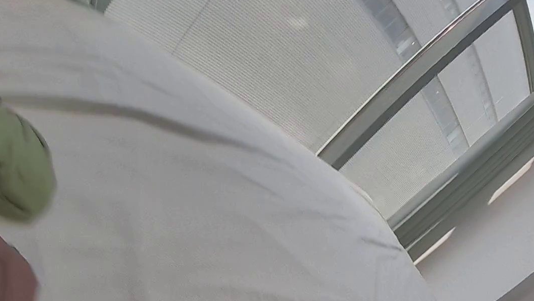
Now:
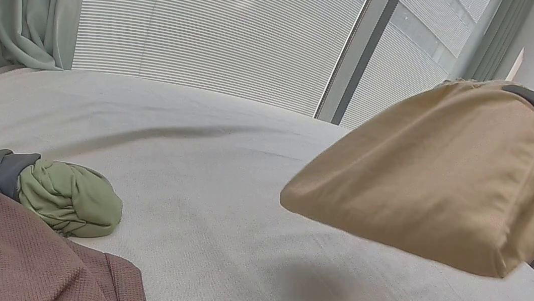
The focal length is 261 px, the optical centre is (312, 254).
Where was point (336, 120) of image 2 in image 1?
[338, 165]
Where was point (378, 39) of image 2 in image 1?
[405, 102]
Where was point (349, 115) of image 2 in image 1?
[352, 164]
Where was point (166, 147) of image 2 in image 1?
[143, 136]
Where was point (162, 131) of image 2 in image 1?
[148, 115]
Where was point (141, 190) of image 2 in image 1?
[86, 178]
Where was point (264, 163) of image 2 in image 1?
[241, 189]
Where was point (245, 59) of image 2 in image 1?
[272, 73]
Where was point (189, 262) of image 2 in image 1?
[98, 290]
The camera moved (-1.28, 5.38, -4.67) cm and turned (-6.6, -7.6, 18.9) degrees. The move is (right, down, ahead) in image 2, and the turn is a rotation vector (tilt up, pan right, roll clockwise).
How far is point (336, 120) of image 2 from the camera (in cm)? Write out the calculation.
Match in image 1: (338, 165)
Lens distortion: too large to triangulate
Depth by eye ~ 139.9 cm
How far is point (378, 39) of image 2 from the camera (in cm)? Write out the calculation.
Match in image 1: (405, 102)
Lens distortion: too large to triangulate
Depth by eye ~ 113.3 cm
